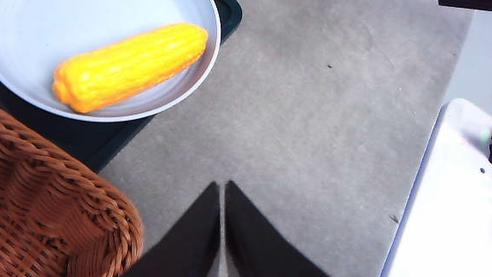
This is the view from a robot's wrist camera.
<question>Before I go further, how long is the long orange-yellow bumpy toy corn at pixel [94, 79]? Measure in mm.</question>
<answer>I make the long orange-yellow bumpy toy corn at pixel [94, 79] about 135mm.</answer>
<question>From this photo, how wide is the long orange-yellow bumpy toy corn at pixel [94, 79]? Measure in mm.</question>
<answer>About 45mm across.</answer>
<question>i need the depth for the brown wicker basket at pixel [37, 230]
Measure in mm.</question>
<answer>About 270mm.</answer>
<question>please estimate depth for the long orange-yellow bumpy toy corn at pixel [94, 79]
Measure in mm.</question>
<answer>It's roughly 299mm from the lens.</answer>
